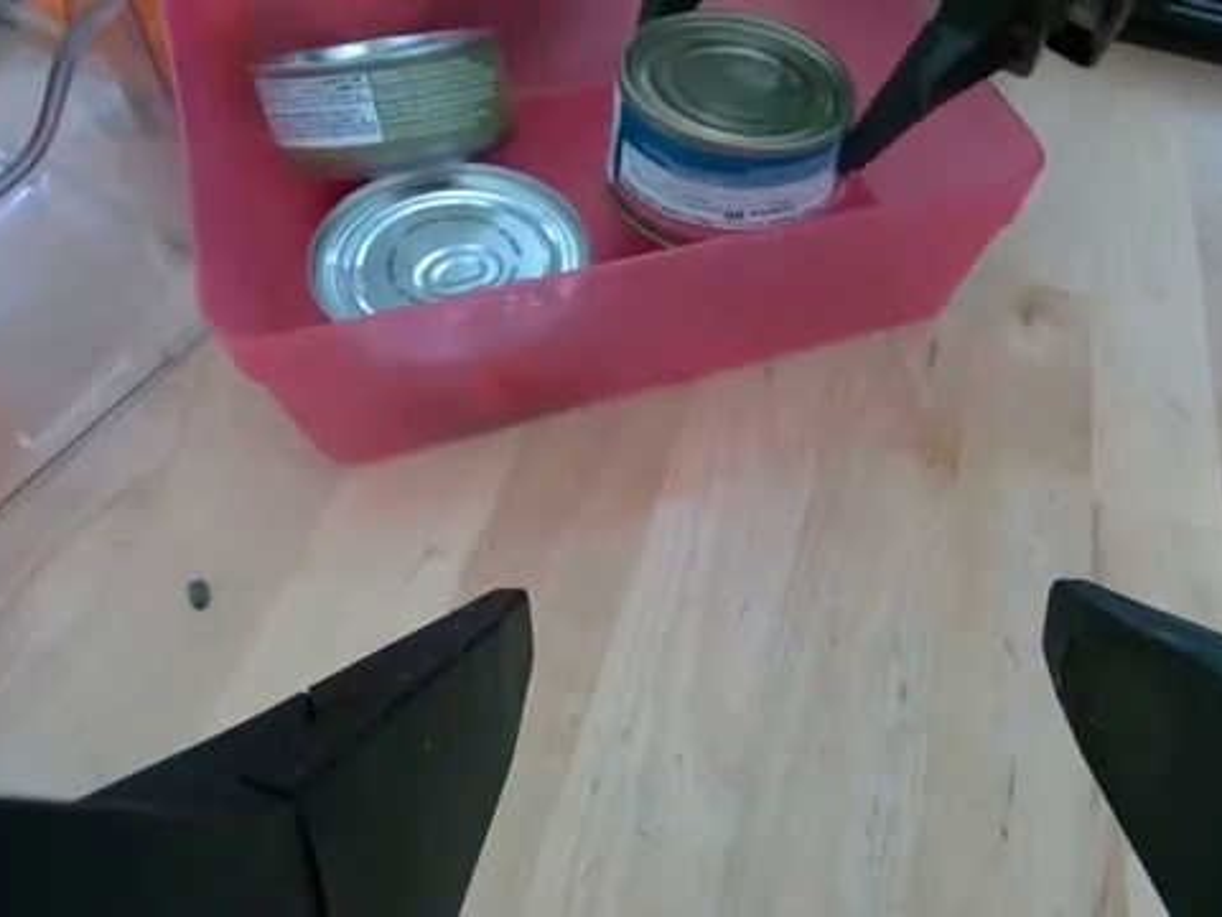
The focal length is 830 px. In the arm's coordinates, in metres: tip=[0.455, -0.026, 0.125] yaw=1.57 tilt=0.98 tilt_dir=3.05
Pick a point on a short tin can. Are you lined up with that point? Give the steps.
Short tin can: pixel (734, 110)
Going straight down, the gripper lands at: (689, 823)
Offset right in the picture ~ 0.005 m
Offset up in the picture ~ 0.197 m
Picture right, in the arm's axes = (cos(yaw), sin(yaw)) = (cos(1.57), sin(1.57)) = (0.001, 1.000)
Picture up, in the arm's axes = (-sin(yaw), cos(yaw)) = (-1.000, 0.001)
Move = offset right * picture right + offset up * picture up = 0.005 * (0.001, 1.000) + 0.197 * (-1.000, 0.001) = (-0.197, 0.005) m
Target = tip + move = (0.455, -0.026) + (-0.197, 0.005) = (0.258, -0.021) m
Distance to move = sqrt((-0.197)**2 + 0.005**2) = 0.197 m
Lined up (within 0.02 m)? 0.197 >= 0.02, so no
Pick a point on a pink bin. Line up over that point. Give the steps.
Pink bin: pixel (400, 380)
Going straight down, the gripper lands at: (689, 823)
Offset right in the picture ~ -0.084 m
Offset up in the picture ~ 0.103 m
Picture right, in the arm's axes = (cos(yaw), sin(yaw)) = (cos(1.57), sin(1.57)) = (0.001, 1.000)
Picture up, in the arm's axes = (-sin(yaw), cos(yaw)) = (-1.000, 0.001)
Move = offset right * picture right + offset up * picture up = -0.084 * (0.001, 1.000) + 0.103 * (-1.000, 0.001) = (-0.103, -0.084) m
Target = tip + move = (0.455, -0.026) + (-0.103, -0.084) = (0.352, -0.110) m
Distance to move = sqrt((-0.103)**2 + (-0.084)**2) = 0.133 m
Already lined up (within 0.02 m)? 0.133 >= 0.02, so no
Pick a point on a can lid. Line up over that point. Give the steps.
Can lid: pixel (439, 233)
Going straight down, the gripper lands at: (689, 823)
Offset right in the picture ~ -0.086 m
Offset up in the picture ~ 0.167 m
Picture right, in the arm's axes = (cos(yaw), sin(yaw)) = (cos(1.57), sin(1.57)) = (0.001, 1.000)
Picture up, in the arm's axes = (-sin(yaw), cos(yaw)) = (-1.000, 0.001)
Move = offset right * picture right + offset up * picture up = -0.086 * (0.001, 1.000) + 0.167 * (-1.000, 0.001) = (-0.167, -0.086) m
Target = tip + move = (0.455, -0.026) + (-0.167, -0.086) = (0.288, -0.112) m
Distance to move = sqrt((-0.167)**2 + (-0.086)**2) = 0.188 m
Already lined up (within 0.02 m)? 0.188 >= 0.02, so no
